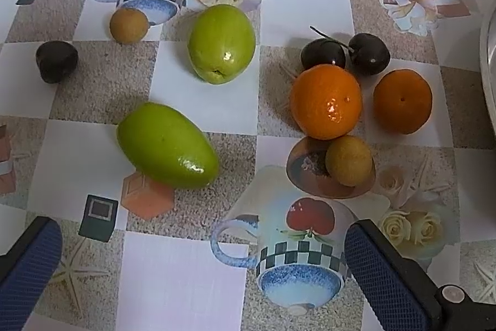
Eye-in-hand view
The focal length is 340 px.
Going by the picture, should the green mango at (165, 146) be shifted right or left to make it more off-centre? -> Left
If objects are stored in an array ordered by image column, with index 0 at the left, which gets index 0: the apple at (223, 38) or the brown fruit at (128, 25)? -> The brown fruit
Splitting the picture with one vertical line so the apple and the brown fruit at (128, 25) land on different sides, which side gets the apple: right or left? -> Right
